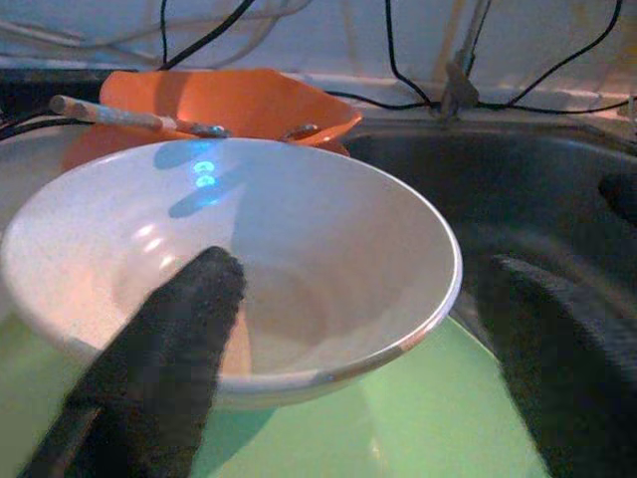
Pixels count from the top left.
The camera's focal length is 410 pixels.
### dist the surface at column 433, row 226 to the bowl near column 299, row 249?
7.2 cm

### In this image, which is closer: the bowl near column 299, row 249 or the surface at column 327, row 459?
the surface at column 327, row 459

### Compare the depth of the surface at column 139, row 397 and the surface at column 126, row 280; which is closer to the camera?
the surface at column 139, row 397

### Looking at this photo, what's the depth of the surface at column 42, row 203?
14.3 cm

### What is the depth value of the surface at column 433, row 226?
17.3 cm

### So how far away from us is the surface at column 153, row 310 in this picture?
7.1 cm

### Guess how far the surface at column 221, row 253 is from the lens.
9.7 cm

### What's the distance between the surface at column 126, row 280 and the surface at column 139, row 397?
12.1 cm

